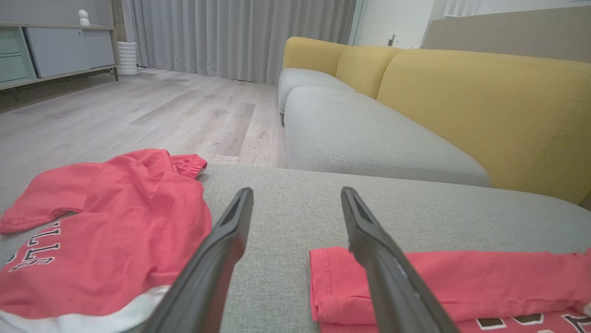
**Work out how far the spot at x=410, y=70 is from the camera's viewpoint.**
~4.0 ft.

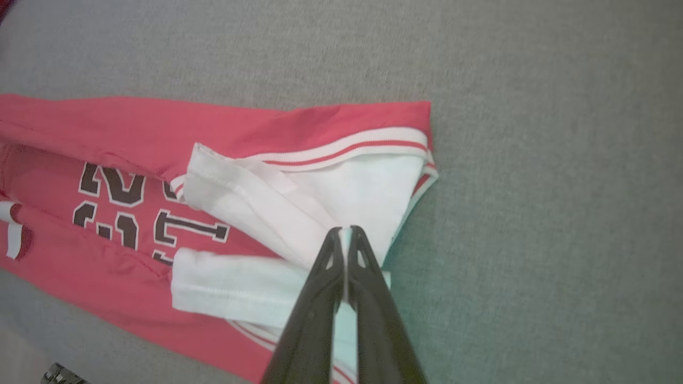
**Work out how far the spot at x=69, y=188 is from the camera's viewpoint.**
~0.7 ft.

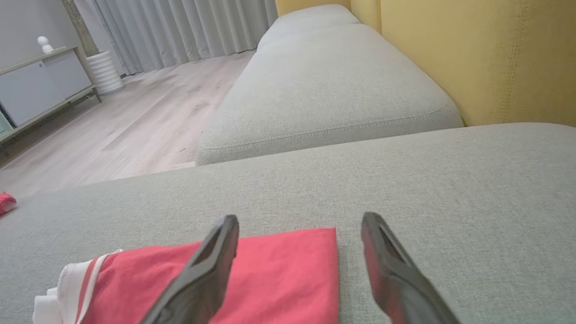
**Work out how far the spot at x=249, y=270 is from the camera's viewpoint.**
~0.8 ft.

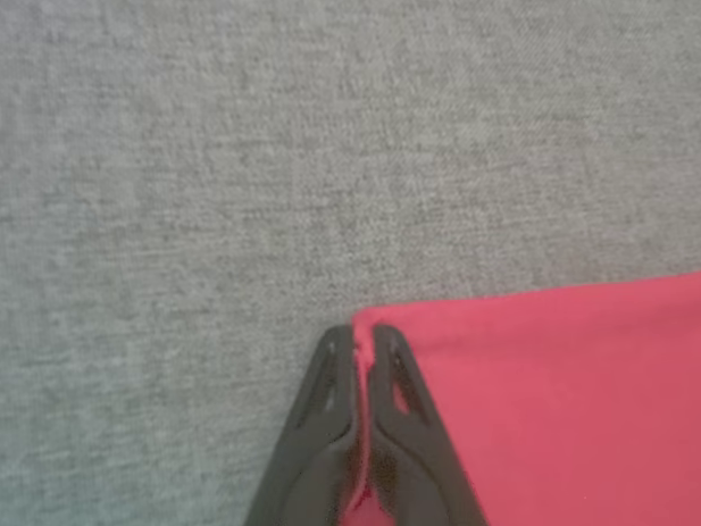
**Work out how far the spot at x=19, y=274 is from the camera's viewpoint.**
~0.3 ft.

